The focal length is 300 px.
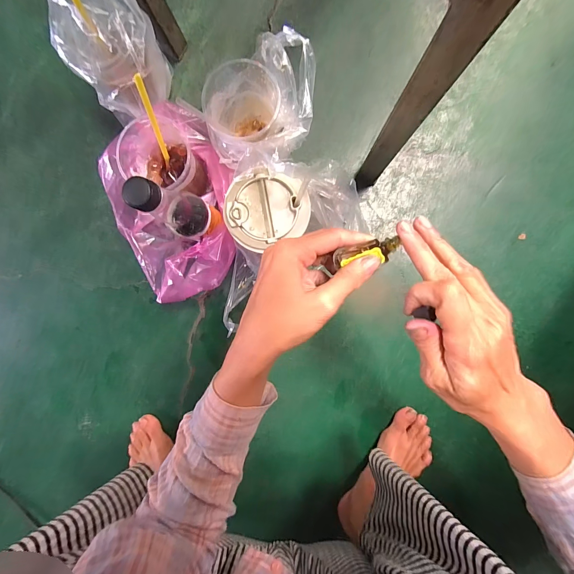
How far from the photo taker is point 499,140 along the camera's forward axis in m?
0.46

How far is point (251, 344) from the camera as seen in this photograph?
0.693 feet

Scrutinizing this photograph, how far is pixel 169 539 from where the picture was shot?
23.9 centimetres

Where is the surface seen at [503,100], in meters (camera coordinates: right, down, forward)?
(0.331, -0.286, 0.456)

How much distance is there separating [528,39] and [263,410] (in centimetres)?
64.8

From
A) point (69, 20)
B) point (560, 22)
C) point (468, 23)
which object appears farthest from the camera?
point (560, 22)

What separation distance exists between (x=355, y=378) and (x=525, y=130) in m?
0.47

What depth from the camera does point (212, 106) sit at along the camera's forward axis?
15.15 inches

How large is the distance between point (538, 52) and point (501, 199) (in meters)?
0.22

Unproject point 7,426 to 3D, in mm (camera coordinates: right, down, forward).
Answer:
(-500, 250, 534)

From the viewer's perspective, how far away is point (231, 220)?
1.048ft

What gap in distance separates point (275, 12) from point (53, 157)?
430mm

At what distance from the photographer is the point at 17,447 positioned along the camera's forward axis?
53.2 cm

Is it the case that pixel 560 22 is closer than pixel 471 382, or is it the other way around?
pixel 471 382

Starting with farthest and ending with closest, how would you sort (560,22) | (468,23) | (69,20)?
(560,22) > (69,20) > (468,23)

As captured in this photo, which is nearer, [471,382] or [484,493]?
[471,382]

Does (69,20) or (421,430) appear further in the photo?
(421,430)

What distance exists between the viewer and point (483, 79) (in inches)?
17.95

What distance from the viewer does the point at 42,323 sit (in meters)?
0.52

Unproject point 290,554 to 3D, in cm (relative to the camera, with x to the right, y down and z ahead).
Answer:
(0.5, 36.5, 40.6)

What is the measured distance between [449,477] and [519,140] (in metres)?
0.55

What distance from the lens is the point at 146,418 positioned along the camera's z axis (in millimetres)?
505

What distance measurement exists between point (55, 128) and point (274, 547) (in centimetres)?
73.5
